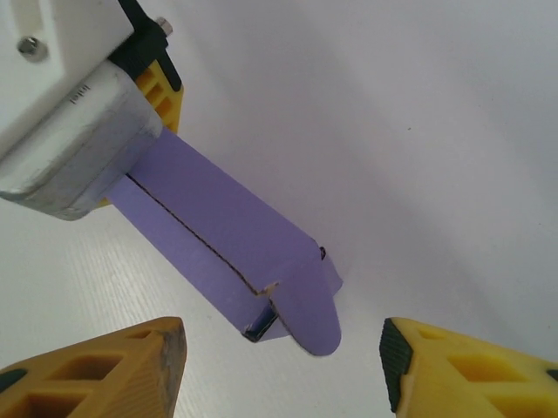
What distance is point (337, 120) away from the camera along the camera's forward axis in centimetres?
26.8

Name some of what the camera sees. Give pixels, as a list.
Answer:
- paper box [217,235]

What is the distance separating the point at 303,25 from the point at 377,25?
64mm

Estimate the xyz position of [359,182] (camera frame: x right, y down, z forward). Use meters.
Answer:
(0.058, -0.019, 0.251)

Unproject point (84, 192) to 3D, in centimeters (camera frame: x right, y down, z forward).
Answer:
(-5.6, -0.4, 9.7)

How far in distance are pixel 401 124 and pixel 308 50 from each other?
0.105 metres

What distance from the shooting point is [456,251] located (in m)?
0.228

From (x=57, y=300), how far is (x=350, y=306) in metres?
0.214

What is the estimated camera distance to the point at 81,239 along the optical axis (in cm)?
26.4

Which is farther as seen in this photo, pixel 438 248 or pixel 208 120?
pixel 208 120

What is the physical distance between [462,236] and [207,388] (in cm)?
19.9

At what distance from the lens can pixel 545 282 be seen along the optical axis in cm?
21.6

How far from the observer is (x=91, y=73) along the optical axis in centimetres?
8.5

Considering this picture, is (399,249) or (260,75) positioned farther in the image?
(260,75)

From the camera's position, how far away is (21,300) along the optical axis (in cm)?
25.5

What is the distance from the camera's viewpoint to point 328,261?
23.6cm

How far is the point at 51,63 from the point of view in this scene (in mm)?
80

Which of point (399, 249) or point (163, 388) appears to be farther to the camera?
point (399, 249)
